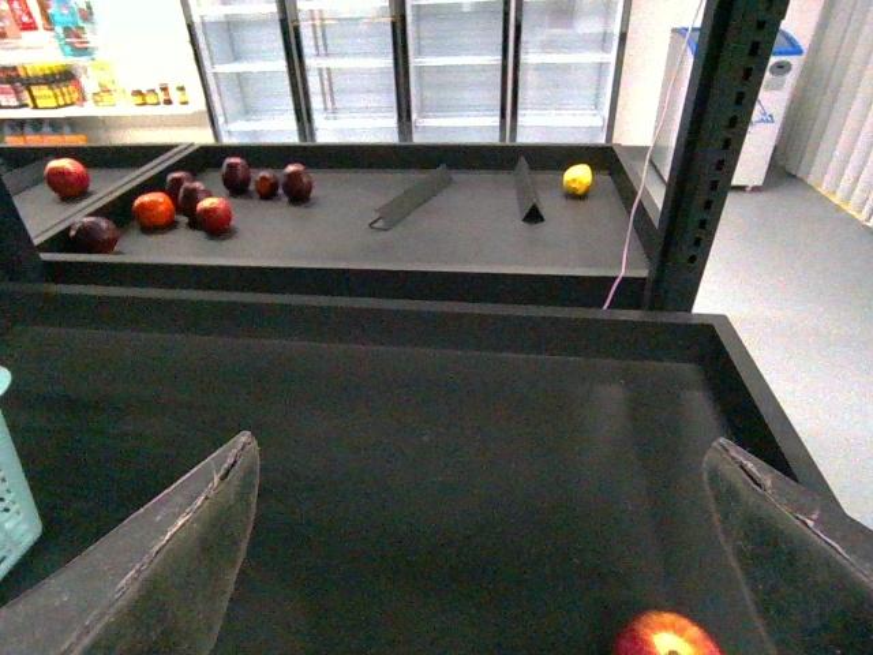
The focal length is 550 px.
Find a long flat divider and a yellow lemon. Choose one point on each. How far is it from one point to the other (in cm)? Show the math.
Long flat divider: pixel (411, 201), depth ≈ 125.8 cm
Yellow lemon: pixel (577, 179), depth ≈ 126.1 cm
Offset in the image plane ≈ 39.0 cm
Depth offset = 126.1 - 125.8 = 0.3 cm
Straight-line distance = sqrt(offset in the image plane^2 + depth offset^2) = sqrt(39.0^2 + 0.3^2) = 39.0 cm
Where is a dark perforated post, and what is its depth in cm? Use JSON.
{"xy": [711, 137], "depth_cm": 62.0}
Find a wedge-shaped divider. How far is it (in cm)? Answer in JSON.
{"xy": [528, 193], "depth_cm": 121.4}
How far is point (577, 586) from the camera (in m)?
0.503
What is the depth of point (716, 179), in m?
0.647
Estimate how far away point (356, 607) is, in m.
0.488
